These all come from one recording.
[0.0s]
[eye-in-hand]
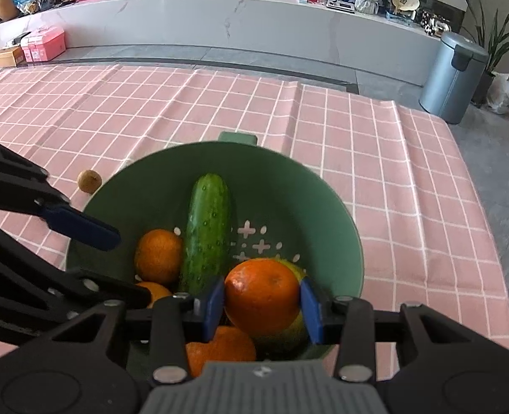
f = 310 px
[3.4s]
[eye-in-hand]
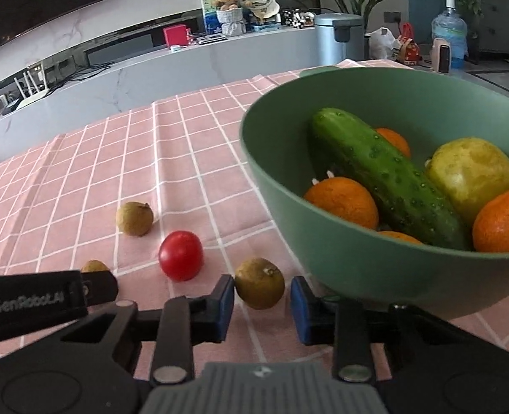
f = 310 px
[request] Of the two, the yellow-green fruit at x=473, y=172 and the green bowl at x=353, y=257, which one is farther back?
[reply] The yellow-green fruit.
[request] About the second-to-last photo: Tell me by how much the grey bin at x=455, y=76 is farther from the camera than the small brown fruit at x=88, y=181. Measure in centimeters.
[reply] ~75.9cm.
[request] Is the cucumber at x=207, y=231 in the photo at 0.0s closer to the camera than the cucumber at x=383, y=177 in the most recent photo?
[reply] No.
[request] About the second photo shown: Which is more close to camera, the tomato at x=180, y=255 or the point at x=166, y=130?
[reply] The tomato at x=180, y=255.
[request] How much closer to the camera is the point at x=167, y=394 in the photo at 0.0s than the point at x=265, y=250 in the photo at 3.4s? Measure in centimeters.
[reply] 14.3cm.
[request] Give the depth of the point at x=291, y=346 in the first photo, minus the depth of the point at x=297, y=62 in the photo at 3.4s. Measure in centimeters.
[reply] -139.5cm.
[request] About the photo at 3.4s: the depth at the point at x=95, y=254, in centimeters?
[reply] ~21.1cm.
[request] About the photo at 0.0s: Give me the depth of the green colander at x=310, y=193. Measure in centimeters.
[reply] ~23.5cm.
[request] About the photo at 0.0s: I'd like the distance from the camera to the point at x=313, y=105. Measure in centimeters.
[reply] ~44.4cm.
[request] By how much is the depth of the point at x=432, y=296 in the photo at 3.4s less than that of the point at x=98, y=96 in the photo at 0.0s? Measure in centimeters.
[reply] 35.5cm.
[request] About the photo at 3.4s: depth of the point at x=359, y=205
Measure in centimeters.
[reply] ~15.4cm.
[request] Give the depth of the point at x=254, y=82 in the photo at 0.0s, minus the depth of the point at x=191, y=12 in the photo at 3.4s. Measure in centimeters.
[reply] -101.3cm.
